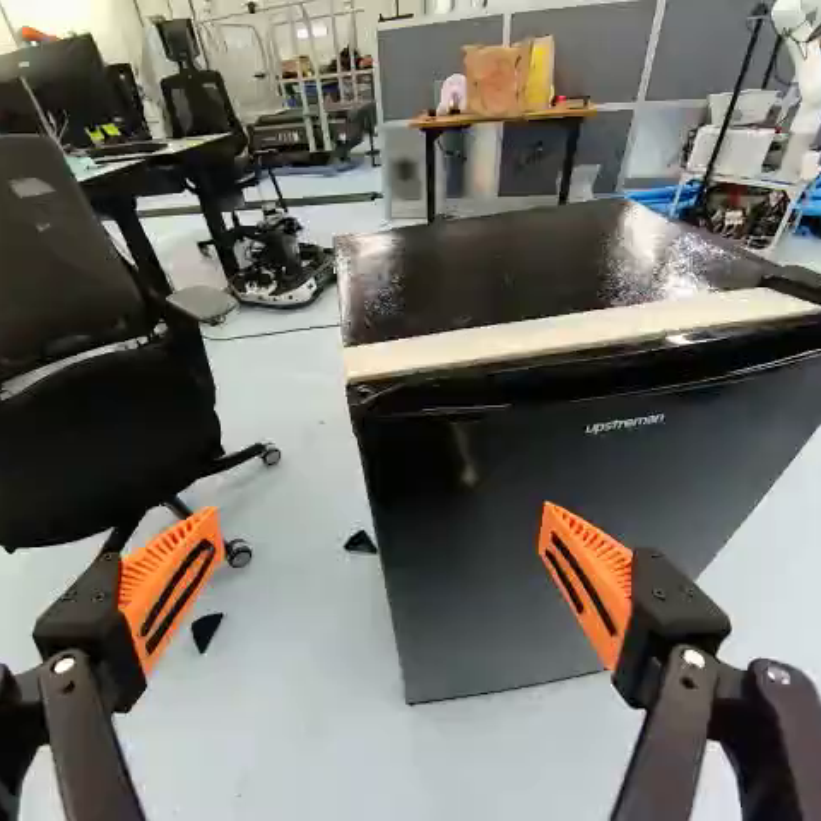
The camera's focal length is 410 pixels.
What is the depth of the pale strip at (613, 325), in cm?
36.2
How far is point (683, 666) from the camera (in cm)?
10.3
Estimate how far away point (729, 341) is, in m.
0.324
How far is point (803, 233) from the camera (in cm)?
242.7
